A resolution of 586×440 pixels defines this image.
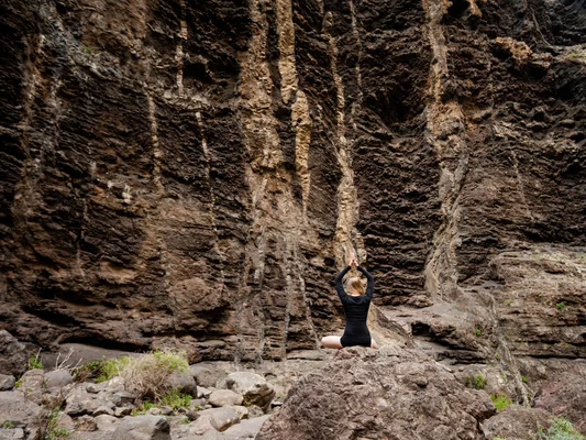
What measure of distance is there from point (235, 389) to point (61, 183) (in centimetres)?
476

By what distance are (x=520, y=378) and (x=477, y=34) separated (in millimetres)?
13864

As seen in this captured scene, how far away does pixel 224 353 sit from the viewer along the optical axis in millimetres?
7502

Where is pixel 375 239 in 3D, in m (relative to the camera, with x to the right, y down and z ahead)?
(2.91, 0.68, 13.21)

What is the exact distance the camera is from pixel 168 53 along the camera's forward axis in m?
9.20

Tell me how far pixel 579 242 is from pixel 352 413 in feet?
49.4

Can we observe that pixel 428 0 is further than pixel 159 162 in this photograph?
Yes

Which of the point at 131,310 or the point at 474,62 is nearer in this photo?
the point at 131,310

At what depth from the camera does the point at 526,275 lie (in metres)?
11.8

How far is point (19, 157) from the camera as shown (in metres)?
6.36

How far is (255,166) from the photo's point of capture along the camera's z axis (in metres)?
9.68

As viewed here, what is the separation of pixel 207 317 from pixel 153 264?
1.54 meters

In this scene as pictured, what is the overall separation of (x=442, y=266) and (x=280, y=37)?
9.13 meters

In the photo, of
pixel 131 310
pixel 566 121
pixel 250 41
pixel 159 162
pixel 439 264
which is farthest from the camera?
pixel 566 121

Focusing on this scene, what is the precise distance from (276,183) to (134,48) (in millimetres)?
4501

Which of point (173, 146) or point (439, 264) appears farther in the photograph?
point (439, 264)

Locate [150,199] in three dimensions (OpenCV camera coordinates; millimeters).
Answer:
(-2981, -424, 7822)

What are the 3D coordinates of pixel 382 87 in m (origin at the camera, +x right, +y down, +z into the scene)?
(3.53, -5.26, 14.84)

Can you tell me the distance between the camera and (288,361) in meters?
8.09

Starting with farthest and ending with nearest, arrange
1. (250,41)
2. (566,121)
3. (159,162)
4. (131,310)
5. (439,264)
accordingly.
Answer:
1. (566,121)
2. (439,264)
3. (250,41)
4. (159,162)
5. (131,310)

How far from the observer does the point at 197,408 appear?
4990 millimetres

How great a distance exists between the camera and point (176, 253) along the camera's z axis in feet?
25.6

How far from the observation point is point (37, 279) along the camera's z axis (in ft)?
20.3
